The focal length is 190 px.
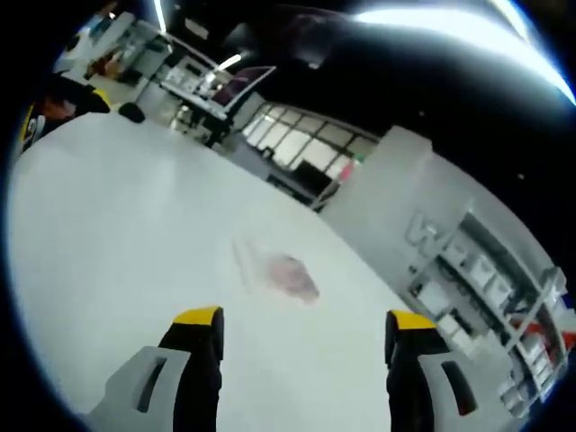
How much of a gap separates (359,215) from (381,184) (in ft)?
1.855

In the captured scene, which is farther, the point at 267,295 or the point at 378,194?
the point at 378,194

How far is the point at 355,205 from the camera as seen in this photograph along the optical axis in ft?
8.920

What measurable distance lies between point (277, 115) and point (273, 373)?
590.8 cm

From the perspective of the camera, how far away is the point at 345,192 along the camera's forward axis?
2.824 m

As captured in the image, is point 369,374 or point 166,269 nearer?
point 166,269

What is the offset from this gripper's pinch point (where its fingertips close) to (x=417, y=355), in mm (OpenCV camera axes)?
(40, 3, -71)

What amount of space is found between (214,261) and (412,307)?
2.058m

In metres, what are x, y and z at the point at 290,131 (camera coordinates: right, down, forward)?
(-0.261, -2.443, 4.636)

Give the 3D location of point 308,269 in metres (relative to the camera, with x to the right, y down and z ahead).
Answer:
(0.016, 0.092, 0.376)

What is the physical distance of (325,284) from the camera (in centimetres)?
36.6

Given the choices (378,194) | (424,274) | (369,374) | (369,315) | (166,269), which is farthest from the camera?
(378,194)

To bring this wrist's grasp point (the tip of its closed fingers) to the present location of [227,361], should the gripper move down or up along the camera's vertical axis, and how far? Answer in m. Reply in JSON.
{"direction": "down", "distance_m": 0.047}

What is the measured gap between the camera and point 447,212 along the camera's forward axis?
2.044 m

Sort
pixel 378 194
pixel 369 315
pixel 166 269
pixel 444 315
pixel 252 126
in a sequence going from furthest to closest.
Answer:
pixel 252 126 → pixel 378 194 → pixel 444 315 → pixel 369 315 → pixel 166 269

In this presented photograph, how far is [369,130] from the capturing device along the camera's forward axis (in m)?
3.351

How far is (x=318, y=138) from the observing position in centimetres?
417.8

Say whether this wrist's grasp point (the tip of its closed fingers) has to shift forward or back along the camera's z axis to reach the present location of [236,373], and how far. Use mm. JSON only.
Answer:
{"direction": "back", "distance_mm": 26}

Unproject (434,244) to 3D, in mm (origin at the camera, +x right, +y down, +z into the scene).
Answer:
(1801, 274, 2095)

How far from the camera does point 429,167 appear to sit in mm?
2252

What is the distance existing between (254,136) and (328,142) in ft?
8.182

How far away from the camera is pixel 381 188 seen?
8.477 ft

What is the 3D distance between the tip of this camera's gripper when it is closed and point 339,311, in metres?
0.212

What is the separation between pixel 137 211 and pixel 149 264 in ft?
0.245

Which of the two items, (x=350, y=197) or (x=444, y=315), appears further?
(x=350, y=197)

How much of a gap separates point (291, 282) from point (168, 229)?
0.597 feet

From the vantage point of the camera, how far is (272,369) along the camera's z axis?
0.126 m
